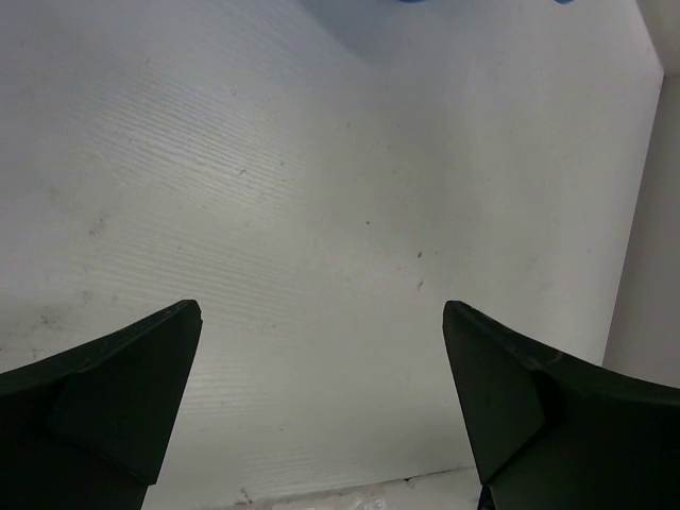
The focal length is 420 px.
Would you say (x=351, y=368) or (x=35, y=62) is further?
(x=351, y=368)

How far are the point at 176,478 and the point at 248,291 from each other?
0.12 m

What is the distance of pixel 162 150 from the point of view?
0.702 feet

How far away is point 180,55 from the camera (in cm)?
21.4

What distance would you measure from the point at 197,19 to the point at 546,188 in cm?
43.0

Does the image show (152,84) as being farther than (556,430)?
Yes

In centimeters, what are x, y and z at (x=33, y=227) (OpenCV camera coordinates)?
(-13.8, -1.5, 18.3)

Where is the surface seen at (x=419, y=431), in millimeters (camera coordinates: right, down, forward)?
(71, 160, 387)

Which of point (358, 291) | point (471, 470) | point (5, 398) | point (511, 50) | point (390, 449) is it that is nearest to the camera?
point (5, 398)

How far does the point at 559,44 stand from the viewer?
18.89 inches

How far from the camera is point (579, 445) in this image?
6.7cm

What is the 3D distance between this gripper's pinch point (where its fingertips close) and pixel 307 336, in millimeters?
146

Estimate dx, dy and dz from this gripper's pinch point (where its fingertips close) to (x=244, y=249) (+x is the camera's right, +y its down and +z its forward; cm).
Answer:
(-5.3, -2.4, 10.2)

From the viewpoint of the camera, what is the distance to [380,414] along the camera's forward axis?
0.35 m

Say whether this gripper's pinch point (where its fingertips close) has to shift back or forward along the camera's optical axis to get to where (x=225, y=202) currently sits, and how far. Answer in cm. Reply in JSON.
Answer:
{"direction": "forward", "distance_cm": 9.1}

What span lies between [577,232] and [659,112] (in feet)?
1.39

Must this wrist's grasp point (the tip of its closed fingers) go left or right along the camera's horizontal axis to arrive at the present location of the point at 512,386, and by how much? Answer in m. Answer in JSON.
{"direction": "right", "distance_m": 0.044}

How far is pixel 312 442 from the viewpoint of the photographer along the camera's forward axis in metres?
0.30

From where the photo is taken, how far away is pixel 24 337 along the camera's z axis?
18.5cm

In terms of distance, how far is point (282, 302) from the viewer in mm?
273

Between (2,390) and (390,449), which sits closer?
(2,390)

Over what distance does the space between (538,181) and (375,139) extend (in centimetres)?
26.6

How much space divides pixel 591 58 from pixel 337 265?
49.2 centimetres

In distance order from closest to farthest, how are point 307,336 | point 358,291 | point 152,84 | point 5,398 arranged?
point 5,398 < point 152,84 < point 307,336 < point 358,291

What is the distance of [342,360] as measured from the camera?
0.31 metres

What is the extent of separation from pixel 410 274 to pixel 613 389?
0.28 meters

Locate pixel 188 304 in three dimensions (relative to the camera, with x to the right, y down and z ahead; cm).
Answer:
(-5.0, 1.4, 13.5)
